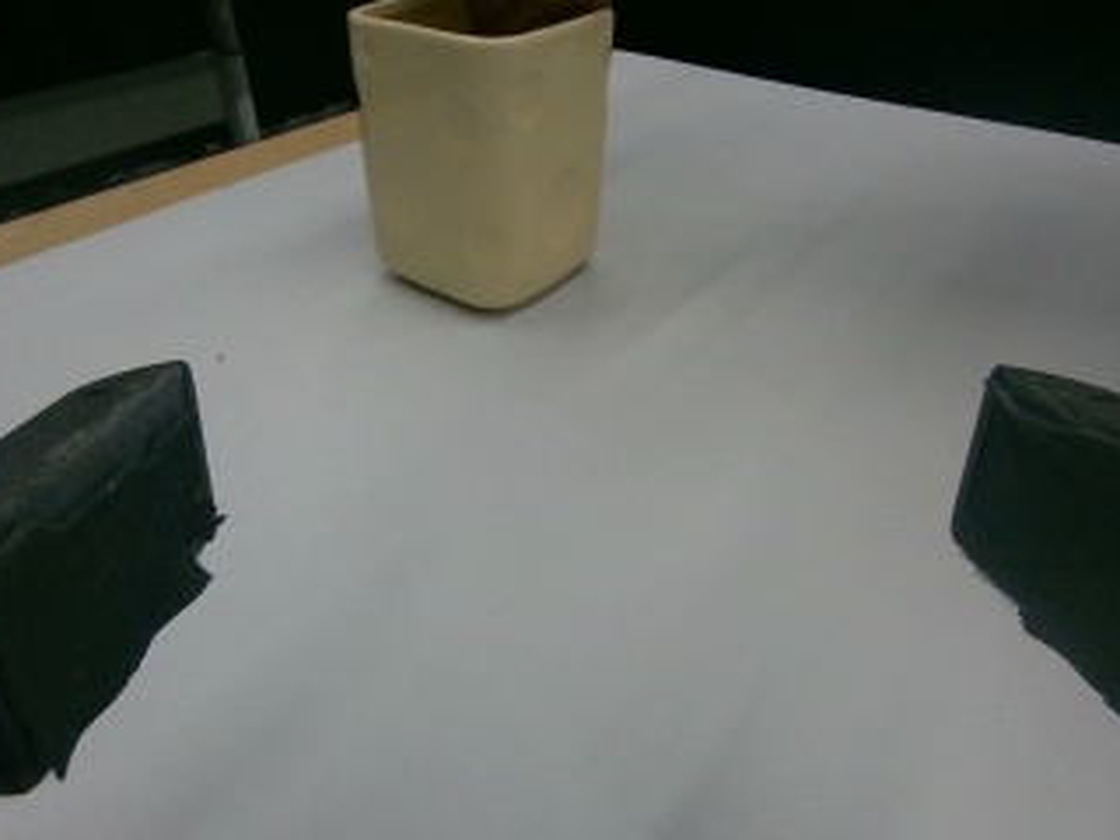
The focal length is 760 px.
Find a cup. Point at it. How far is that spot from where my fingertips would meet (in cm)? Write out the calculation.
Where the fingertips would meet: pixel (562, 387), depth ≈ 10.8 cm
Cup: pixel (488, 148), depth ≈ 27.5 cm
Forward = object depth − fingertip depth = 27.5 − 10.8 = 16.7 cm
Right of the fingertips ≈ -1.9 cm
Down from the fingertips ≈ -9.4 cm
Total distance = √(forward² + right² + down²) = √(16.7² + (-1.9)² + (-9.4)²) = 19.3 cm
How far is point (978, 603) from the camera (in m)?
0.212
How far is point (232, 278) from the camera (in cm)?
35.1
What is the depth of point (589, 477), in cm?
25.1
